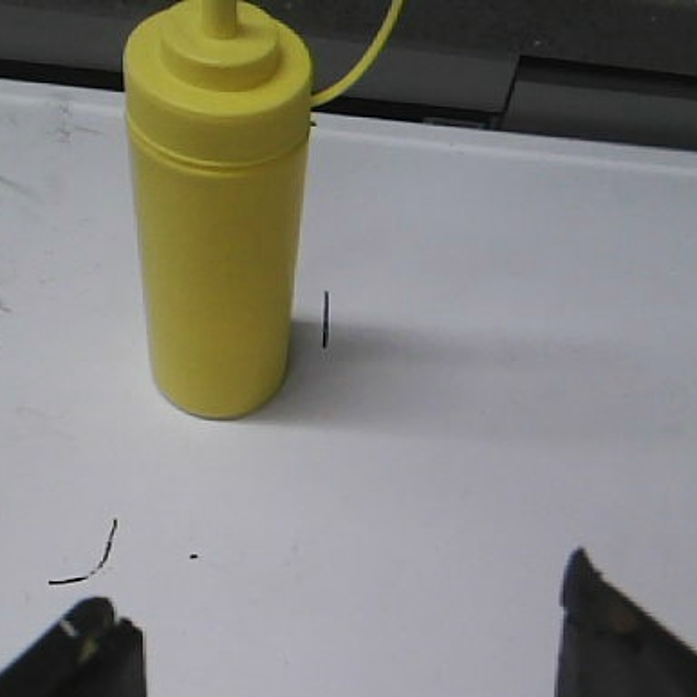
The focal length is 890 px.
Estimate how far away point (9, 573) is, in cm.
35.0
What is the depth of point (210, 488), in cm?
38.2
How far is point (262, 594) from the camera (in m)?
0.36
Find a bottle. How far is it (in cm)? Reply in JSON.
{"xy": [219, 73], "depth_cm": 26.9}
